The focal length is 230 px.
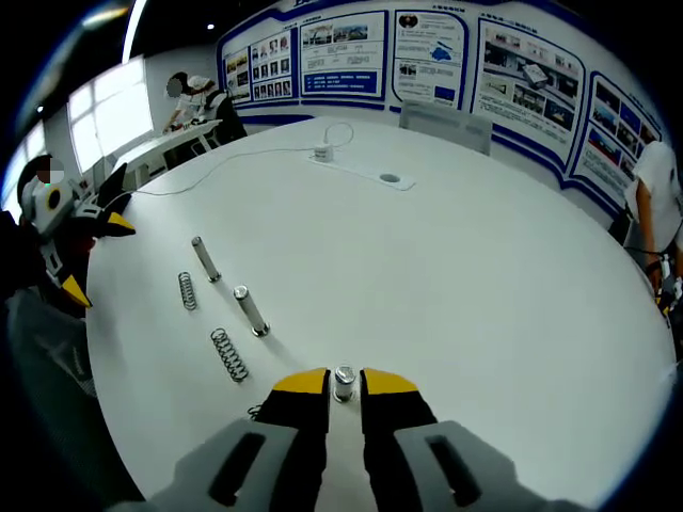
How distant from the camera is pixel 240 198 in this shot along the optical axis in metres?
0.36

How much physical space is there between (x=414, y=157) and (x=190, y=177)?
611mm

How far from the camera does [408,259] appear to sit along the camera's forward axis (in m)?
0.26

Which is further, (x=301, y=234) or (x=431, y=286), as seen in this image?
(x=301, y=234)

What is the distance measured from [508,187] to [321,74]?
8.148 ft

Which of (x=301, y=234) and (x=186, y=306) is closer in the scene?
(x=186, y=306)

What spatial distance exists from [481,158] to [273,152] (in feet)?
2.30

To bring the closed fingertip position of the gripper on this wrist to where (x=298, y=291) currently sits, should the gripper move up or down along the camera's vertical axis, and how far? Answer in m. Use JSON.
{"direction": "up", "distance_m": 0.032}

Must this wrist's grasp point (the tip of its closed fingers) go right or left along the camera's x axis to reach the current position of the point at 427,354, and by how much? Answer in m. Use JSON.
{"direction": "right", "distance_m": 0.067}

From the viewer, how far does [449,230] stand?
302 mm

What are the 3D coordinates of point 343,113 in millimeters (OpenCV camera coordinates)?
(-27, -1652, 2105)

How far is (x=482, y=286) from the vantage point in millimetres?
229

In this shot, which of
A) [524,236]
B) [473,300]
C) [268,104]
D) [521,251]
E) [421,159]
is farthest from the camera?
[268,104]

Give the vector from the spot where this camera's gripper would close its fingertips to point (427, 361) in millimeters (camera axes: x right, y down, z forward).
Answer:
(66, 23, 45)

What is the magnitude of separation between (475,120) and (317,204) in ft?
2.98

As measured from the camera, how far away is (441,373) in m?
0.16

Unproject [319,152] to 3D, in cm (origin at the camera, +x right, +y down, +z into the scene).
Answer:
(-5.7, -24.4, 45.4)

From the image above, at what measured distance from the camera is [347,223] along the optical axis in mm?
305

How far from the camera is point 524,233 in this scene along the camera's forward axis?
1.038 feet

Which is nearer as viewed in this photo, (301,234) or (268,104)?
(301,234)

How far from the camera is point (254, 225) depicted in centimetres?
30.1

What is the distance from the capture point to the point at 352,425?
13.4cm

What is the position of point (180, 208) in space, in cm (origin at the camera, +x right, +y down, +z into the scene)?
(-32.8, -10.7, 35.1)

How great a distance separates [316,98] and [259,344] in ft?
9.27

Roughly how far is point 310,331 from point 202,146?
7.831ft

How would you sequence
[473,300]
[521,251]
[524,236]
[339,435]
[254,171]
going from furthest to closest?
[254,171]
[524,236]
[521,251]
[473,300]
[339,435]

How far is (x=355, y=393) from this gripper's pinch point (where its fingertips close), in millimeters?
48
